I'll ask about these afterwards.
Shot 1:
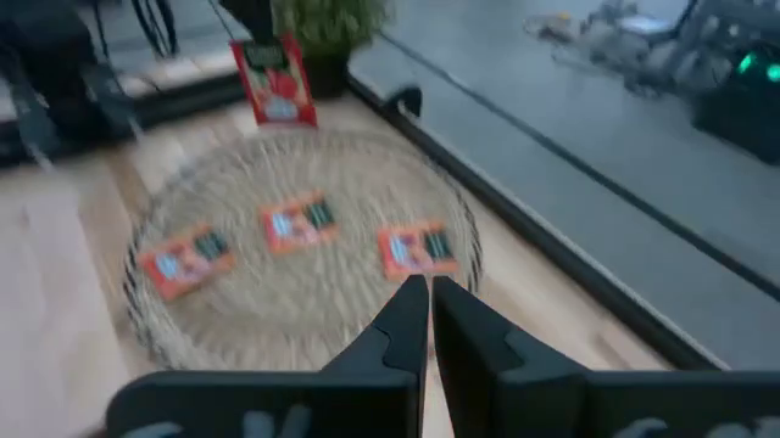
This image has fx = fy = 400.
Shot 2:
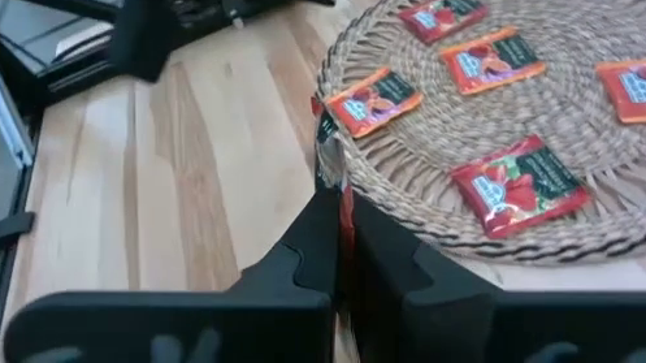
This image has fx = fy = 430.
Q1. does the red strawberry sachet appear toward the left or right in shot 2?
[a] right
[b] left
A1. a

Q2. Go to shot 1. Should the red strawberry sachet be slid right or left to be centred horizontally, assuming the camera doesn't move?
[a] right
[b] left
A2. a

